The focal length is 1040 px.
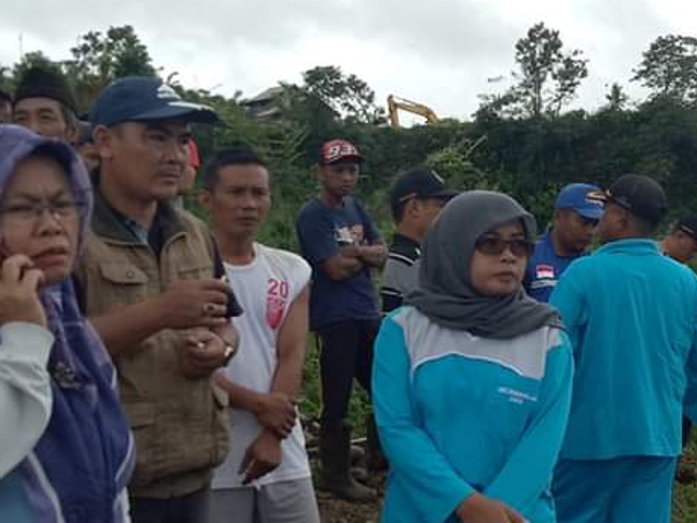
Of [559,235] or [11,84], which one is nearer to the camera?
[559,235]

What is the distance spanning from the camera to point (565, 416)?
254 cm

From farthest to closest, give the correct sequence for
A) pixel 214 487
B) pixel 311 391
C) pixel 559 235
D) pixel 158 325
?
pixel 311 391 → pixel 559 235 → pixel 214 487 → pixel 158 325

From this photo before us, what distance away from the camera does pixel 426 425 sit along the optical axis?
8.53 feet

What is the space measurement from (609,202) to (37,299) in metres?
2.96

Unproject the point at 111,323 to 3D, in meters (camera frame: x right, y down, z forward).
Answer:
(-0.51, 0.14, 2.33)

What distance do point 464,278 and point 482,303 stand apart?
0.08 metres

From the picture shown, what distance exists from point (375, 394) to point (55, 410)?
3.68 ft

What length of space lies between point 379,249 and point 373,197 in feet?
70.4

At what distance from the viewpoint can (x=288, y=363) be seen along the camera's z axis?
324 centimetres

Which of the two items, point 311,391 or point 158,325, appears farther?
point 311,391

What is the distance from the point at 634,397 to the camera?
3.69 m

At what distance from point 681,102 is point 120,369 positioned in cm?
4084

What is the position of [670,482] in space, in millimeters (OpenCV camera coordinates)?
(1212, 832, 3779)

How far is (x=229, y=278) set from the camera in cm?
323

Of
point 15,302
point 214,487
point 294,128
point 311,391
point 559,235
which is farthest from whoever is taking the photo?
point 294,128

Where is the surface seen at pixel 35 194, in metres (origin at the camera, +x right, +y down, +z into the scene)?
(-0.50, -0.10, 1.73)

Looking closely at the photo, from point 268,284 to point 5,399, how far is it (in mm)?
1772

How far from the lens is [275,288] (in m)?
3.28

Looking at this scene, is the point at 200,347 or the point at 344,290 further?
the point at 344,290

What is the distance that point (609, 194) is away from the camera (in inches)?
165

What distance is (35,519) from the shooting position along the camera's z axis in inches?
63.5

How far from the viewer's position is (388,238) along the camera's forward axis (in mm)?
13031
